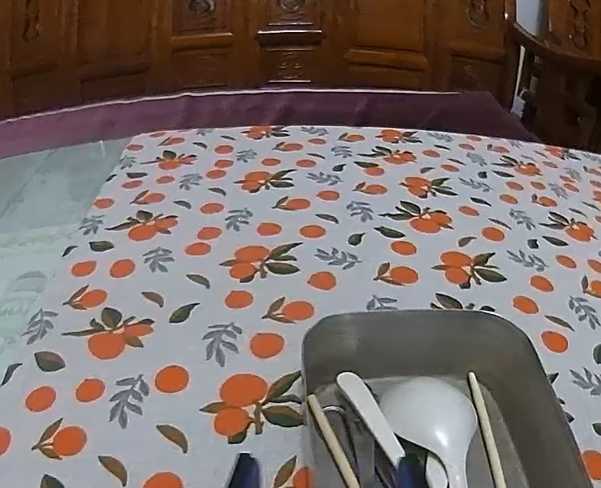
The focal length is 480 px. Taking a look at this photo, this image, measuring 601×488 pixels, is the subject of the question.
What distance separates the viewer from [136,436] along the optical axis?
23.9cm

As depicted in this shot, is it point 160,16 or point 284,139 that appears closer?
point 284,139

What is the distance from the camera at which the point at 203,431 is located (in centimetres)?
24.3

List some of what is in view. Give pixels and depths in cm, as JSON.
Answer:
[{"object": "cloth", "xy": [330, 223], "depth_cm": 42.0}, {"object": "metal tray", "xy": [556, 408], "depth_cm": 19.3}, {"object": "white ceramic spoon", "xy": [427, 417], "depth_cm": 22.5}]

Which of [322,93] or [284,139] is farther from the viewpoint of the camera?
[322,93]

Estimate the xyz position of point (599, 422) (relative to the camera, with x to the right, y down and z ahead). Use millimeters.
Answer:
(189, 104, 242)

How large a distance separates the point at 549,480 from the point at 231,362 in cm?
19.5

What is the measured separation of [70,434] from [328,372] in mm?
155

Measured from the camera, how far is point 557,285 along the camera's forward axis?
1.174ft

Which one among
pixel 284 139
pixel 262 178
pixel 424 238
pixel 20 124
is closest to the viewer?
pixel 424 238

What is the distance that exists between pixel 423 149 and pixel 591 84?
50.6cm

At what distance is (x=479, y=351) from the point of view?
0.26 metres

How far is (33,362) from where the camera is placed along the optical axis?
0.28 meters

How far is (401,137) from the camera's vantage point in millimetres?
603

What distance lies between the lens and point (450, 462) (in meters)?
0.21

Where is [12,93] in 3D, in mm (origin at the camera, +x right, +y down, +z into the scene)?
(-818, -474, 1156)

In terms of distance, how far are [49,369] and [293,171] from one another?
0.32m

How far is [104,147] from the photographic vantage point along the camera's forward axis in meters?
0.58
